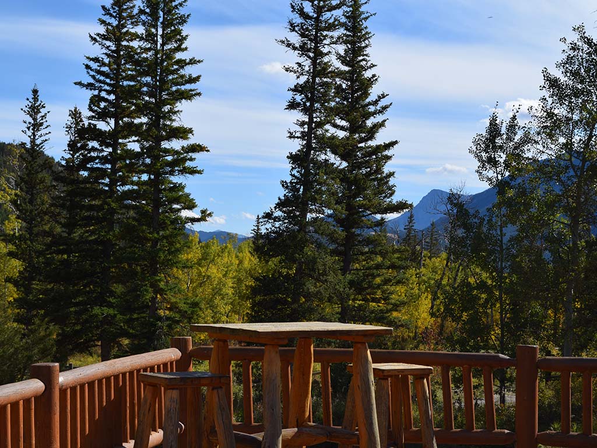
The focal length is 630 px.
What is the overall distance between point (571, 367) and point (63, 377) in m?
4.32

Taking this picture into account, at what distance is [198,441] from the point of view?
5.33 m

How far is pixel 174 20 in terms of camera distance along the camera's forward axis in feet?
91.9

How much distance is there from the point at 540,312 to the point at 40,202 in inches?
988

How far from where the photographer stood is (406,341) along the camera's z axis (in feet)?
97.5

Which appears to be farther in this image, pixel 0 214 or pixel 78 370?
pixel 0 214

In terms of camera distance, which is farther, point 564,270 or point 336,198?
point 336,198

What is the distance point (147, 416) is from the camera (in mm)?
4730

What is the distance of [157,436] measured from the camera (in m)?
5.74

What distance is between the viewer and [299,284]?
24.9 metres

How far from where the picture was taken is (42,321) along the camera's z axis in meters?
26.6

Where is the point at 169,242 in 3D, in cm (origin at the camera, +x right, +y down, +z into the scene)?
(-558, 80, 2734)

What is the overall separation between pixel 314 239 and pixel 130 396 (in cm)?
2068

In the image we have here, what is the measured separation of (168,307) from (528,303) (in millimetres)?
15157

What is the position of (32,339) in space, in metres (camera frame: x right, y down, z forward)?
(-10.20, 4.44, 24.14)

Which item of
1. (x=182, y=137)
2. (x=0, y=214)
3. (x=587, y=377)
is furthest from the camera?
(x=0, y=214)

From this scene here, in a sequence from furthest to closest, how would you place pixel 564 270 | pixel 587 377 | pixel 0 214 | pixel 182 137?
pixel 0 214, pixel 182 137, pixel 564 270, pixel 587 377

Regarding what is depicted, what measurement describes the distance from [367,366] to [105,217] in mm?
25602

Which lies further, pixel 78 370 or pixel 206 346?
pixel 206 346

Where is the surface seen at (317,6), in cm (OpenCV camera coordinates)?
(81, -934, 2708)

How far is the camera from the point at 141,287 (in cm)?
2648

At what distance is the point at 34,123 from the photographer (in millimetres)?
33781

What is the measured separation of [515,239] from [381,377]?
17.9 m
